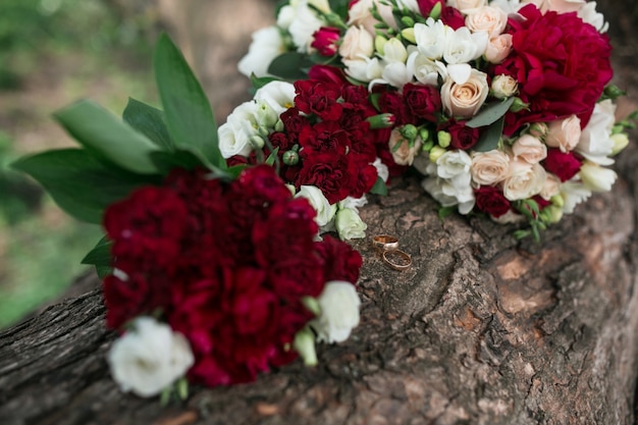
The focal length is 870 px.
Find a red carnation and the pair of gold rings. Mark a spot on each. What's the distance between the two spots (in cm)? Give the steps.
Red carnation: pixel (562, 164), depth ≈ 71.7 cm
Pair of gold rings: pixel (391, 252), depth ≈ 66.3 cm
Difference in the image plane ≈ 16.2 cm
Depth difference = 71.7 - 66.3 = 5.4 cm
Distance = √(difference in the image plane² + depth difference²) = √(16.2² + 5.4²) = 17.1 cm
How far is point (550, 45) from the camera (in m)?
0.67
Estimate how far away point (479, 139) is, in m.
0.70
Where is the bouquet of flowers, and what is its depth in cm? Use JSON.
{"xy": [195, 244], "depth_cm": 51.1}
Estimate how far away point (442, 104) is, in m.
0.69
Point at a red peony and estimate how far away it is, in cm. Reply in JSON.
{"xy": [555, 66], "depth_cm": 67.4}
